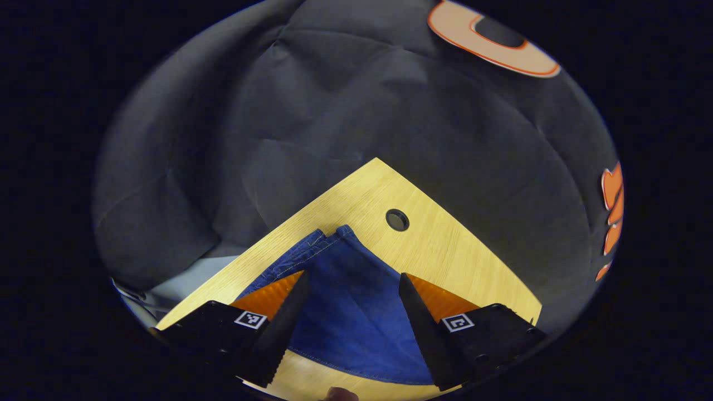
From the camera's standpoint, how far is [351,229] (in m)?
0.30

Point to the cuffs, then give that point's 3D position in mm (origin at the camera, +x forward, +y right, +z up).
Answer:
[323, 240], at (276, -52, -67)

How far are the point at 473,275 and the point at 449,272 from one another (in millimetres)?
96

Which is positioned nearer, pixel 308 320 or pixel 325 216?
pixel 308 320

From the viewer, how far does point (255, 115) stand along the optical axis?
42.2 cm

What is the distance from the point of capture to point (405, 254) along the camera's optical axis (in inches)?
12.67

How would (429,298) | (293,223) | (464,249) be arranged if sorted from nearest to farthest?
(429,298) < (293,223) < (464,249)

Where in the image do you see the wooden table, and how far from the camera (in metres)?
[445,251], 0.363 metres

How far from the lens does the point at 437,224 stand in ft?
1.35

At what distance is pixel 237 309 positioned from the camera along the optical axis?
2.63 inches

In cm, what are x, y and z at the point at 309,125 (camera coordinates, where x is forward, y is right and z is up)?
(48.8, -14.2, 27.4)

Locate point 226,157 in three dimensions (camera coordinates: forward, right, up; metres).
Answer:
(0.480, -0.448, 0.181)

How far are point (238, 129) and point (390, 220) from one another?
54.8 centimetres

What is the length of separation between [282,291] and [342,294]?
0.15 meters

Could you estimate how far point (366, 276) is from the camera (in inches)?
10.33

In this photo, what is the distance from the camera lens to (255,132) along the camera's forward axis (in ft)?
1.53

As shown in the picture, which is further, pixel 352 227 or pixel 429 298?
pixel 352 227

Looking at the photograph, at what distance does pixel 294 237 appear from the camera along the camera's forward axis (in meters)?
0.27

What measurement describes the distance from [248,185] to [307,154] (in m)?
0.30
